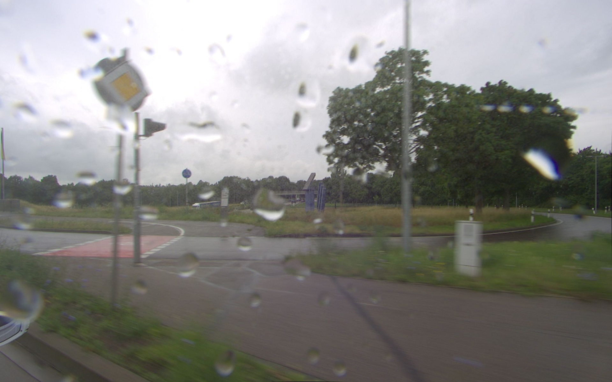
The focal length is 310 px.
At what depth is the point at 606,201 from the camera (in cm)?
6230

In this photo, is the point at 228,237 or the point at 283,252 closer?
the point at 283,252

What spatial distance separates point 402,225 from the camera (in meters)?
18.7

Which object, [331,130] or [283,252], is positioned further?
[331,130]

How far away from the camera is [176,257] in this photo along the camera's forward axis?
870cm

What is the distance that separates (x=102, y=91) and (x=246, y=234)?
12.0 m

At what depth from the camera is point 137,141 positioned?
24.9 feet

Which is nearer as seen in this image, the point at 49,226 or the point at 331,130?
the point at 49,226

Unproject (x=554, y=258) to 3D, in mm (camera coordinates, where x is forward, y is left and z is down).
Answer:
(6750, -5350, 1277)

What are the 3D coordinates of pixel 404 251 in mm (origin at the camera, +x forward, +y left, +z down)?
(7198, -2266, 1206)

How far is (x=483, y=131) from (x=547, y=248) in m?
21.7

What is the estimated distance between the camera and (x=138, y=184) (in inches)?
300

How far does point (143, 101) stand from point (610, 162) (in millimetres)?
85195

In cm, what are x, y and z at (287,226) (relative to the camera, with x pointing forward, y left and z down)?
(1659, 98, 153)

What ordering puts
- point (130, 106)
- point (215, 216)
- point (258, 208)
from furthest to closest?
point (258, 208) → point (215, 216) → point (130, 106)

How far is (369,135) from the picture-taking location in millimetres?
19910

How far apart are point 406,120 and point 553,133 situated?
21.4 meters

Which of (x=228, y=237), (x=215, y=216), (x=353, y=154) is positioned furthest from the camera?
(x=215, y=216)

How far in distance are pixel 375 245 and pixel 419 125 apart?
1108 centimetres

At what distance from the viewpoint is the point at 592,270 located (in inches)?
208

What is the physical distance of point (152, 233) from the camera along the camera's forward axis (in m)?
15.0

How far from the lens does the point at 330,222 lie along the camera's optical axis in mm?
19135

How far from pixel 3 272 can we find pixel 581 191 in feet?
332
